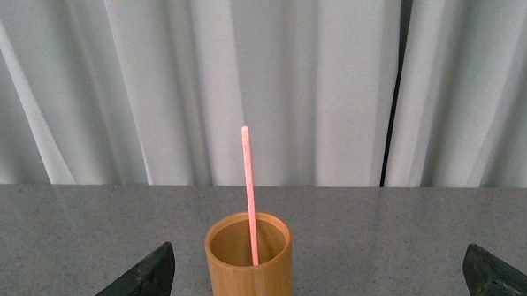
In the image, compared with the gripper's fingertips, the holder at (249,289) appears lower.
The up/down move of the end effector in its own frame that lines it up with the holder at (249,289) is 17.2 cm down.
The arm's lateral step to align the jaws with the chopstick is 4.2 cm to the left.
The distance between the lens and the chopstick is 34.8 cm.
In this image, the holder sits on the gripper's left.
